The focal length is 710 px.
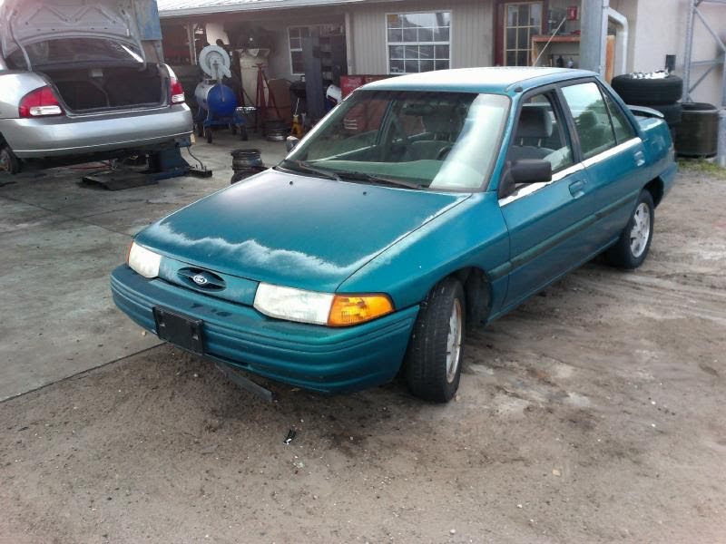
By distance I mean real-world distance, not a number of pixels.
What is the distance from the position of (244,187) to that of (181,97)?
4.67m

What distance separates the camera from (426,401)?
140 inches

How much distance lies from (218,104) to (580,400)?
10917 millimetres

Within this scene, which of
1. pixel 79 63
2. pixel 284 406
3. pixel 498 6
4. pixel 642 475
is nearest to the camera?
pixel 642 475

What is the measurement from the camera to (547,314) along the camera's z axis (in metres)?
4.71

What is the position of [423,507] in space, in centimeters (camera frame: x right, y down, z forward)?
(24, 95, 284)

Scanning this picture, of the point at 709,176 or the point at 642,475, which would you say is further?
the point at 709,176

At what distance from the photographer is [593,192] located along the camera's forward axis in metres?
4.42

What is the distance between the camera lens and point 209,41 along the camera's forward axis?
1794 centimetres

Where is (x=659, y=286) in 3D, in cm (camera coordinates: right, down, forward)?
(215, 11, 514)

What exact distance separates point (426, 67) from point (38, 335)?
949cm

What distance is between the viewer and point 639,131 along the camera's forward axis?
16.9ft

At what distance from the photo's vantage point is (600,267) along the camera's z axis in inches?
219

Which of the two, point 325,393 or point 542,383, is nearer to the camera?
point 325,393

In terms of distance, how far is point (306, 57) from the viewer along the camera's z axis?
13336mm

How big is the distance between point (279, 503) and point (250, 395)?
0.94 m

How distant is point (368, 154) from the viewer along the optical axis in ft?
13.8

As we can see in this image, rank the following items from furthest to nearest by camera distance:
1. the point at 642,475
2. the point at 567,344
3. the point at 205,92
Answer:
the point at 205,92
the point at 567,344
the point at 642,475

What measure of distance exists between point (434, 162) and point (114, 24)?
615 centimetres

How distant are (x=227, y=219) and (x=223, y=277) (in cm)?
51

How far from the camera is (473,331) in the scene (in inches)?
175

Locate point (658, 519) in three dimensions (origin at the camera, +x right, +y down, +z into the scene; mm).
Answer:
(1152, 964, 2760)

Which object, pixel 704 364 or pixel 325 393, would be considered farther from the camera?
pixel 704 364
